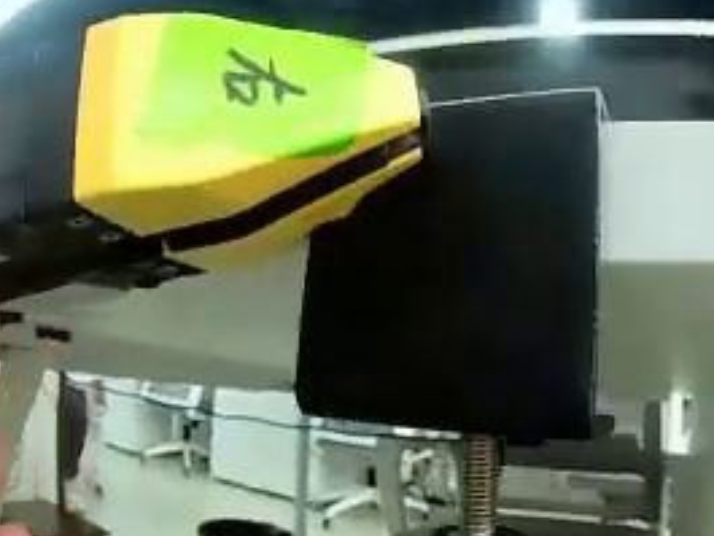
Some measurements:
closer: the point at 365,518 or the point at 647,165 = point at 647,165
the fixture at 459,303 distance from lens (centimeters) = 8.2
the point at 505,313 to the point at 448,351 dist (centimeters) = 1.0
the point at 168,270 depth (from camera) (centimeters) = 10.0
range to the point at 505,313 (centimeters) = 7.8
